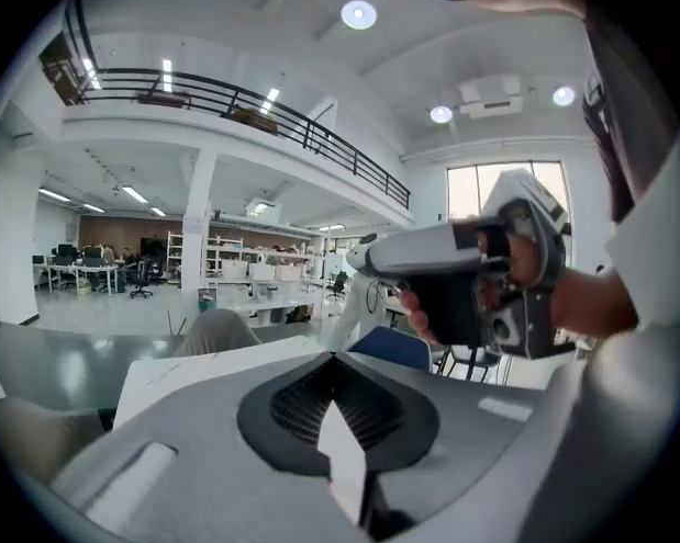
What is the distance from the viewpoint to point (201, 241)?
1.572m

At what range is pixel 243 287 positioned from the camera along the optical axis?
238.5 cm

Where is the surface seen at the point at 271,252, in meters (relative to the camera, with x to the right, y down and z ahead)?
(-0.997, -0.276, 2.311)

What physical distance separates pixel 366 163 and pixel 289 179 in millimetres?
2293

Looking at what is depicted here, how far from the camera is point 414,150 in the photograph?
460.5cm

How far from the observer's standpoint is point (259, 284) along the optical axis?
233.4 cm

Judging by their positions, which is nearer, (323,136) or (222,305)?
(222,305)

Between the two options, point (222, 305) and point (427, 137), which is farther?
point (427, 137)

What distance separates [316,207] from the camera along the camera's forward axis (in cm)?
419.6

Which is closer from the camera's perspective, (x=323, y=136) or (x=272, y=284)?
(x=272, y=284)

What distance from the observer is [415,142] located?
4546 mm

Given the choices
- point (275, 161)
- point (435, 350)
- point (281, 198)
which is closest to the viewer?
point (435, 350)

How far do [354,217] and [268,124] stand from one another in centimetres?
330.2

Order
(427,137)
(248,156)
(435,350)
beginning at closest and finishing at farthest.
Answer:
1. (435,350)
2. (248,156)
3. (427,137)

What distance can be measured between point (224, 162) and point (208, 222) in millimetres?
1263

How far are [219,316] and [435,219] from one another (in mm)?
5475

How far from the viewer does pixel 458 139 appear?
3473 millimetres

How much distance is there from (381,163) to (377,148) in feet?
1.473

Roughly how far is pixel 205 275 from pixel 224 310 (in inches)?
59.46

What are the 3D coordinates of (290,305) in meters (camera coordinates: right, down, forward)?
(-0.807, 0.558, 2.608)

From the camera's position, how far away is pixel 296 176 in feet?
7.475

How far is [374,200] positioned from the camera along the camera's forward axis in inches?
140.64

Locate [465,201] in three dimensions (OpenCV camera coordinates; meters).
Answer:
(3.701, -2.079, 4.041)
